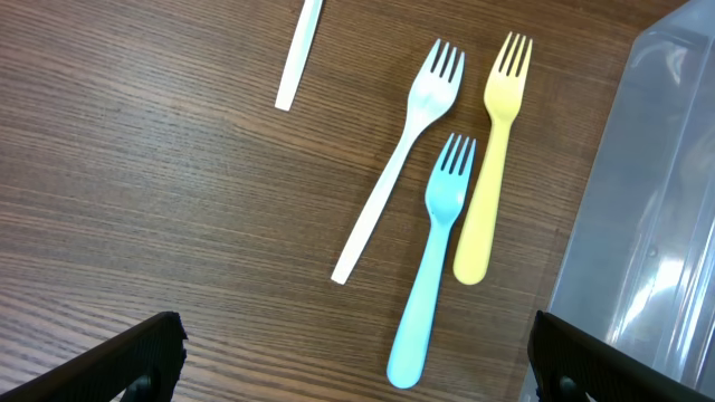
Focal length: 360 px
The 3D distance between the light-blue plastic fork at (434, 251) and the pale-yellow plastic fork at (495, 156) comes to 7.2 cm.
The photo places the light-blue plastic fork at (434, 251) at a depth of 22.6 cm.
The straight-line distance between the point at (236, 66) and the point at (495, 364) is 25.0 cm.
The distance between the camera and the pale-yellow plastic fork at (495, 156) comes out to 23.0 cm.
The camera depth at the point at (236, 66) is 21.9 cm.
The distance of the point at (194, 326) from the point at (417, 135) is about 17.7 cm.
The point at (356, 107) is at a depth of 22.7 cm.
